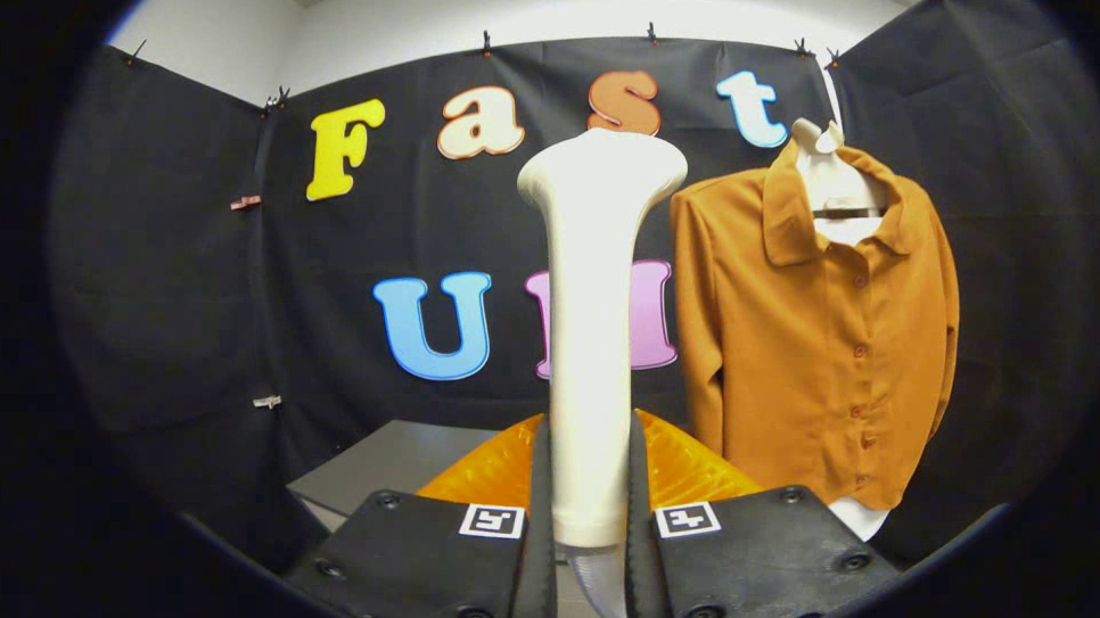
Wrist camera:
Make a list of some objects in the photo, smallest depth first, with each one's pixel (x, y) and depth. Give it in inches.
- brown button-up shirt: [810, 360]; 13.5 in
- white clothes hanger: [835, 189]; 15.0 in
- yellow letter F: [342, 136]; 32.6 in
- blue letter U: [400, 298]; 33.0 in
- beige letter A: [482, 118]; 35.3 in
- orange letter S: [620, 100]; 36.8 in

